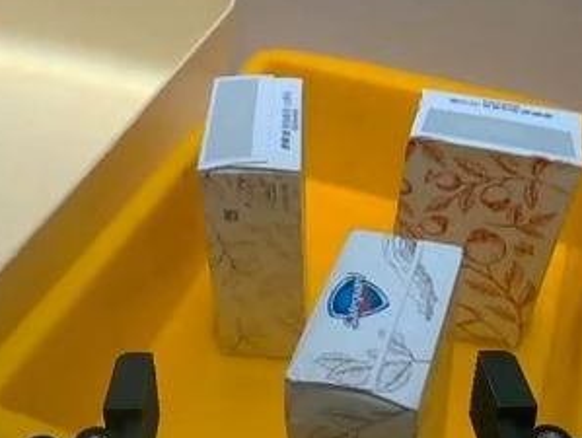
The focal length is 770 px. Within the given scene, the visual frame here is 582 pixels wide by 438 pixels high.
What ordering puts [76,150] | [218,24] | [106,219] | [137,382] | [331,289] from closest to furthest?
1. [137,382]
2. [331,289]
3. [106,219]
4. [218,24]
5. [76,150]

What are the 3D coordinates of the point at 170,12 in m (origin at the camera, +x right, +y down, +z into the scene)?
(-0.073, -0.125, 0.461)

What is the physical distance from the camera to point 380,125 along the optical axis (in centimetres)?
37.8

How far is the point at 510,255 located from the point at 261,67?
0.500ft

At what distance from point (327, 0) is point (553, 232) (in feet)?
0.72

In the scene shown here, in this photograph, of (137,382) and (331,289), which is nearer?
(137,382)

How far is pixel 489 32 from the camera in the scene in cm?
42.2

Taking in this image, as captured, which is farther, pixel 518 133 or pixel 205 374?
pixel 205 374

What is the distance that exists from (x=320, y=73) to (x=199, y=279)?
0.12 metres

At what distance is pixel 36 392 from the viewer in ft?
0.79

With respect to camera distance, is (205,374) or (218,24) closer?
(205,374)

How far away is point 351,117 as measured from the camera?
1.255 ft

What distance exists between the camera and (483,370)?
0.17 m

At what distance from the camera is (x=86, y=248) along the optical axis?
0.966 feet

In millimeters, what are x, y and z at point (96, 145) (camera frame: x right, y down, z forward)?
(-112, -43, 438)

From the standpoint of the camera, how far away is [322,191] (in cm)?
40.8

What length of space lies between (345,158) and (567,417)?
191 millimetres

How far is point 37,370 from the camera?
0.24m

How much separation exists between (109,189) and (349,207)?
139 millimetres

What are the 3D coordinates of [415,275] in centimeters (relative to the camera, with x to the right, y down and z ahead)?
(3.5, 1.6, 21.5)

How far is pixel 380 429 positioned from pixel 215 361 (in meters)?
0.14

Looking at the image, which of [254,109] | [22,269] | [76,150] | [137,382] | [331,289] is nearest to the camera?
[137,382]

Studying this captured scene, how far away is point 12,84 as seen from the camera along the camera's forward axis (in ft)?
1.60
